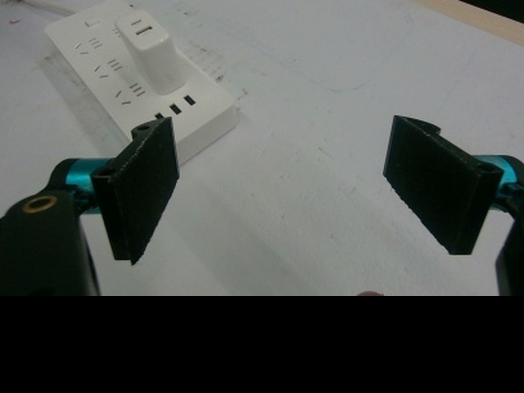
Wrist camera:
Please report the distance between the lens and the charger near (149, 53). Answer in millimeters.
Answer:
Around 198 mm
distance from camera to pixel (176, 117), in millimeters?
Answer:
Around 221 mm
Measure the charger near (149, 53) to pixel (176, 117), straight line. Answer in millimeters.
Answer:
Around 51 mm
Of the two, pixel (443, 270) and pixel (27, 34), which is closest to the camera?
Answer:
Pixel (443, 270)
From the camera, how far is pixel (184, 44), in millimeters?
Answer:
Around 314 mm
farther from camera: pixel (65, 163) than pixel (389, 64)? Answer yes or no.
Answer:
No
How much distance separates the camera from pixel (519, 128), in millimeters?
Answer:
Around 253 mm
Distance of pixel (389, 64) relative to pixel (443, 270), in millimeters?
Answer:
Around 203 mm
